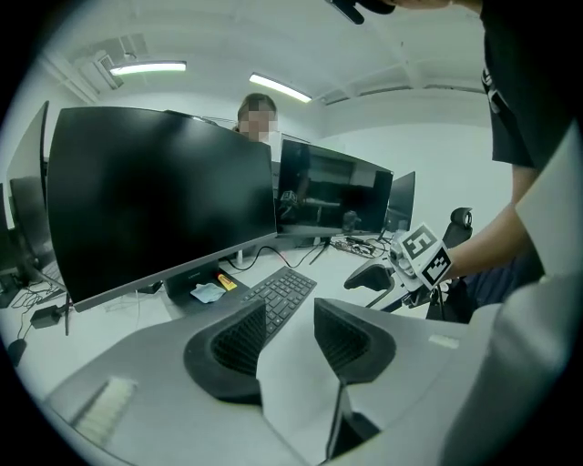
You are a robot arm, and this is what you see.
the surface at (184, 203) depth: 9 inches.
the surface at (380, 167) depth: 23 inches.
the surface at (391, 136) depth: 80 inches.
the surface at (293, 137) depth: 117 inches.
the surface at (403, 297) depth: 7 inches.
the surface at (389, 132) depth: 80 inches.
